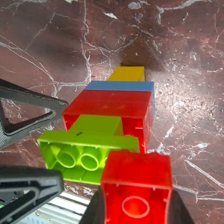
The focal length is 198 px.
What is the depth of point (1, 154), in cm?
35.1
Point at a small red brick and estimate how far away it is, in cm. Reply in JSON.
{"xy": [137, 182], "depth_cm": 8.7}
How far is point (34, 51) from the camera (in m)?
0.252
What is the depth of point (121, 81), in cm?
19.7
